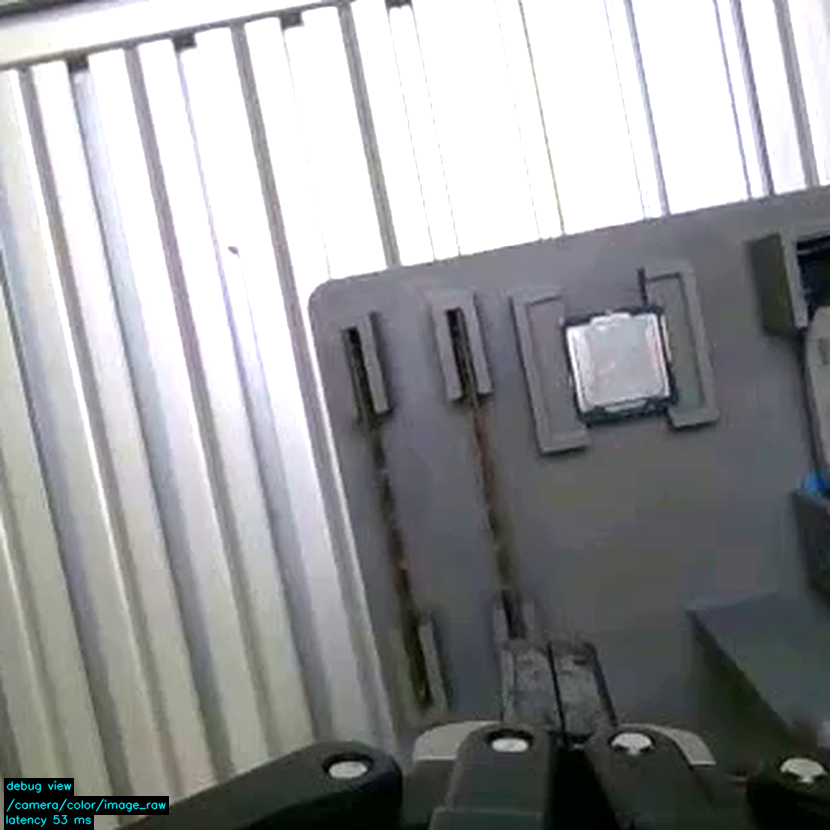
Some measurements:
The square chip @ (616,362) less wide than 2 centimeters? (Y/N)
N
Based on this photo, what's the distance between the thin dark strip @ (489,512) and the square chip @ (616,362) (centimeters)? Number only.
7.0
